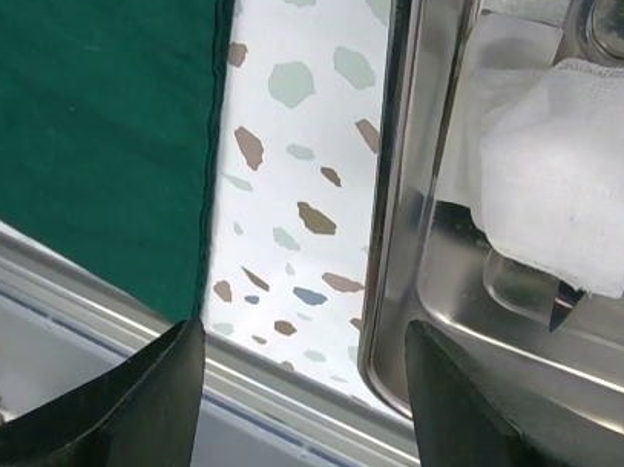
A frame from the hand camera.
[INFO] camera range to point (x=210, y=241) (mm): 303
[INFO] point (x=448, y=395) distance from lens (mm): 102
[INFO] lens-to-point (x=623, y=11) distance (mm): 143
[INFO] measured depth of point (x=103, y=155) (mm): 287
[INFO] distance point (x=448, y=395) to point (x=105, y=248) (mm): 296
